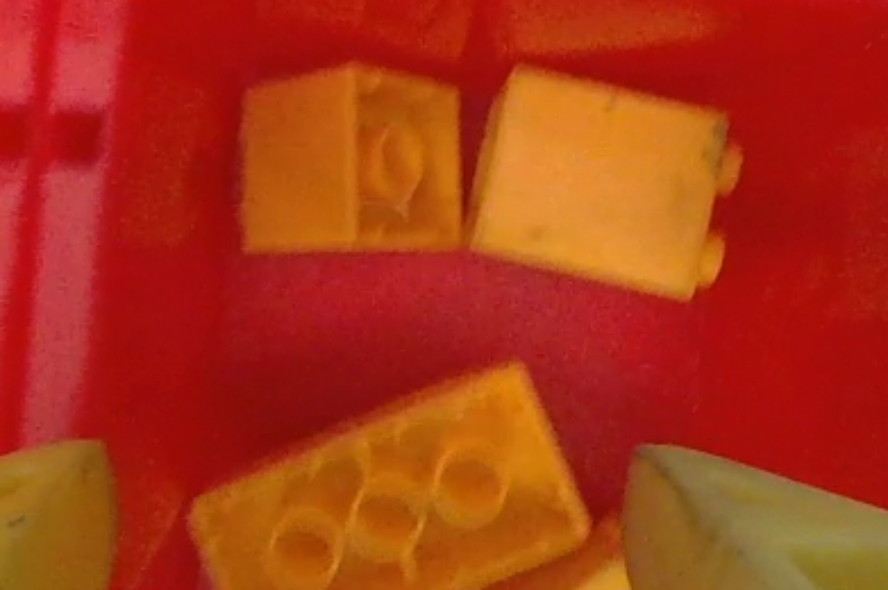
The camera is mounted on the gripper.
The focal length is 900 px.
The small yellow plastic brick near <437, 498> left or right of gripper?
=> right
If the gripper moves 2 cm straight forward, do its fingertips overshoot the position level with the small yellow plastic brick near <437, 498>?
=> nope
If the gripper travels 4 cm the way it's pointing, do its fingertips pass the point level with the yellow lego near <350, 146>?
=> nope
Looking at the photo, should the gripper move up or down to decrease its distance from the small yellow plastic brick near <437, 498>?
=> down
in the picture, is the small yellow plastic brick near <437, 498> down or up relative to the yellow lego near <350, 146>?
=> down
